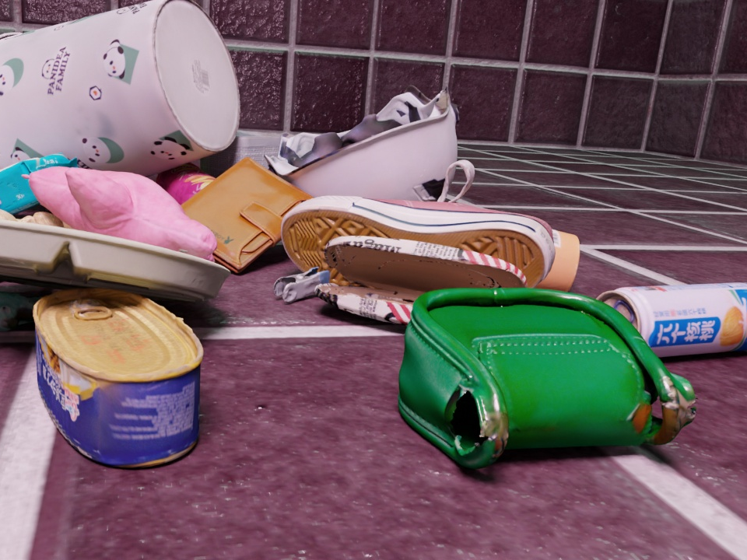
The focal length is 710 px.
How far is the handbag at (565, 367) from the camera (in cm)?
39.0
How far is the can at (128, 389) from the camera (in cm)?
39.0
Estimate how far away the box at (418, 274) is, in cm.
56.3
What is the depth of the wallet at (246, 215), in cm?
73.1
